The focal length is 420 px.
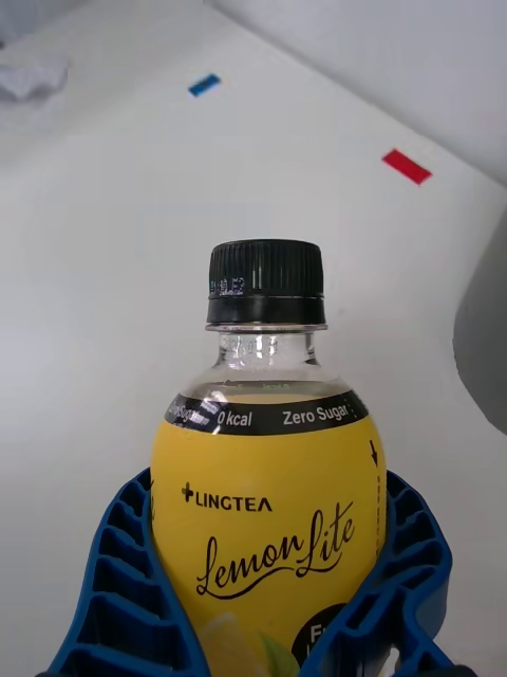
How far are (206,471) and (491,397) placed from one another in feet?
0.801

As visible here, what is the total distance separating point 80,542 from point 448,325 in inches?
11.61

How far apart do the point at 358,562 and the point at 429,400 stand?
8.17 inches

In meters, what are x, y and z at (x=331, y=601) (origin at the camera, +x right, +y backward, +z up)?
(0.018, -0.094, -0.060)

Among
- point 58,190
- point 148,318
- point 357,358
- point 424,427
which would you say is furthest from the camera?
point 58,190

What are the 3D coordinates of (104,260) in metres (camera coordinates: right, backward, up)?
(-0.131, -0.367, 0.070)

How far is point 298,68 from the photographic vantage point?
44.8 centimetres

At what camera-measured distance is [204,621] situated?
0.094 meters

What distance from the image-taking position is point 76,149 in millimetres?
436

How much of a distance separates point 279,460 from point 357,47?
0.428m

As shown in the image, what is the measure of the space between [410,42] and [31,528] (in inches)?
18.36

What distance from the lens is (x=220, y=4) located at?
51.0 cm

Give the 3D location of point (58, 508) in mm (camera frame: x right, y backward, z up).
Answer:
(-132, -280, -115)

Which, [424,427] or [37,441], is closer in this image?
[424,427]

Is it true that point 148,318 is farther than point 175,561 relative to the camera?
Yes

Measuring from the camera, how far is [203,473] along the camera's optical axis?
0.308 feet

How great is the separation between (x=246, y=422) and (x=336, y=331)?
227 mm

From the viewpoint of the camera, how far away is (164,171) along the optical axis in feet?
1.329

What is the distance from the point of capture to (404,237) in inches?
13.35

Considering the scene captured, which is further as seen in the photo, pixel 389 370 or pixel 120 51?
pixel 120 51

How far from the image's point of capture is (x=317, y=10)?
15.60 inches

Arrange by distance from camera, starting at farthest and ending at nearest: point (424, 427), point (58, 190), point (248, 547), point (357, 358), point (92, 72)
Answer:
point (92, 72), point (58, 190), point (357, 358), point (424, 427), point (248, 547)

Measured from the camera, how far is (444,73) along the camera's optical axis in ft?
1.076
